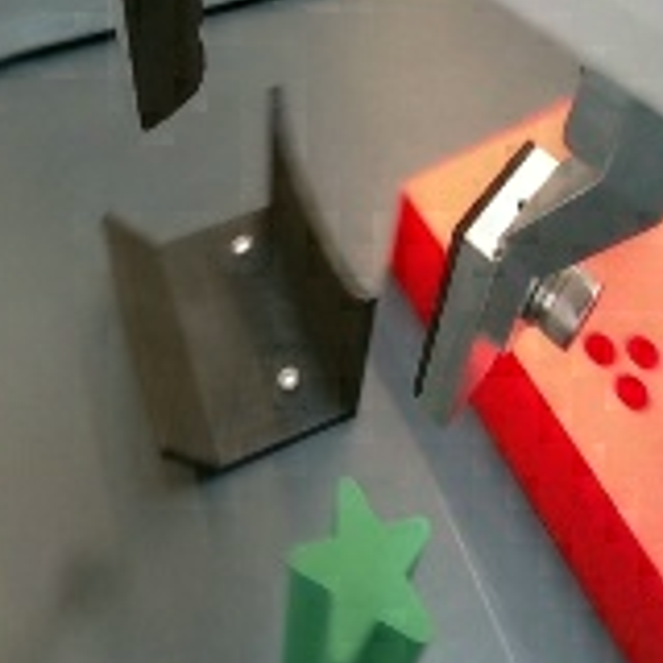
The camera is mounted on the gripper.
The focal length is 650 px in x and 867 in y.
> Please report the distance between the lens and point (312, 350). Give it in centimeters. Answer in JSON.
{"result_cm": 35.7}
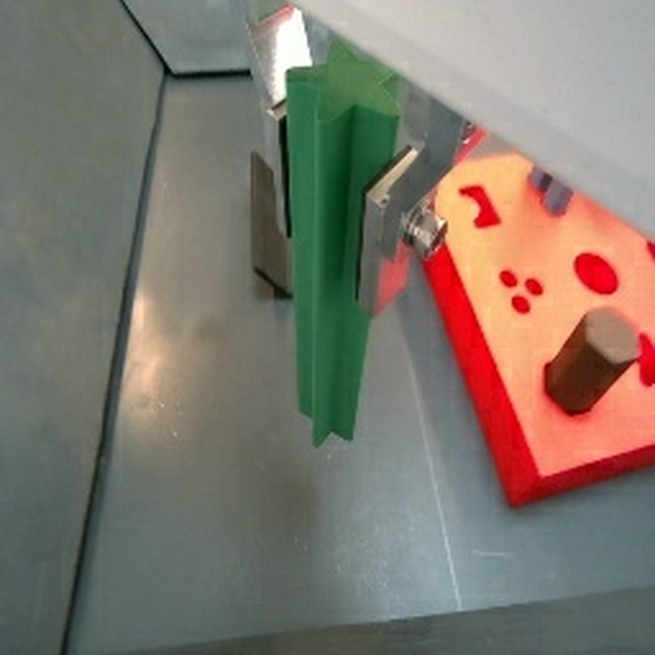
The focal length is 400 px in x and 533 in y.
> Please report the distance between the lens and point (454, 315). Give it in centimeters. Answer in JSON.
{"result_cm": 33.9}
